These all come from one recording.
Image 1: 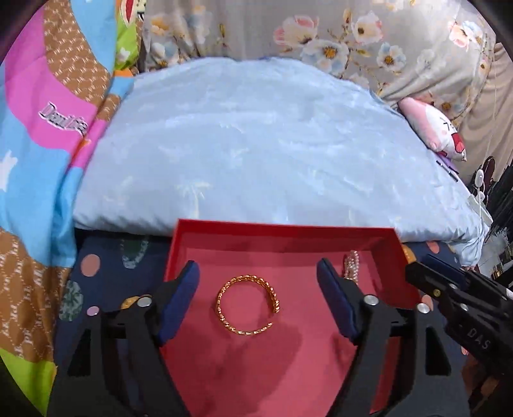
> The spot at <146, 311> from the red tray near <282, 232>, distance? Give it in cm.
13.8 centimetres
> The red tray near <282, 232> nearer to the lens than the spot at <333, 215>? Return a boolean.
True
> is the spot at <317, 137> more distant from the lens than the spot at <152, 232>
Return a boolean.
True
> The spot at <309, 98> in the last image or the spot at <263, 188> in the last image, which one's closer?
The spot at <263, 188> in the last image
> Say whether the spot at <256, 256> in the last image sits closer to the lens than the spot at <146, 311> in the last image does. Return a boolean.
False
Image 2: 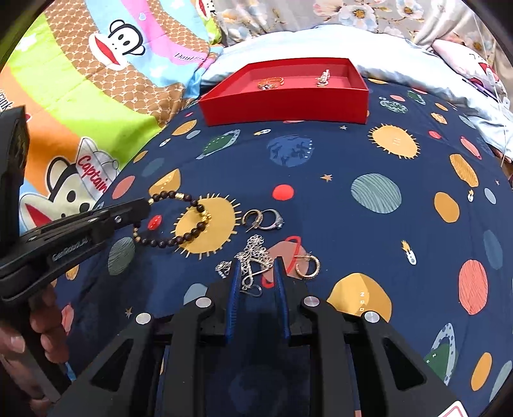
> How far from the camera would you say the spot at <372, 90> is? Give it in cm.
27.7 centimetres
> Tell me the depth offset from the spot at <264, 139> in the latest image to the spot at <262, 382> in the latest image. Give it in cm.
-14.0 centimetres
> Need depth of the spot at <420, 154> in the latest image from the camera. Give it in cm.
16.7 centimetres
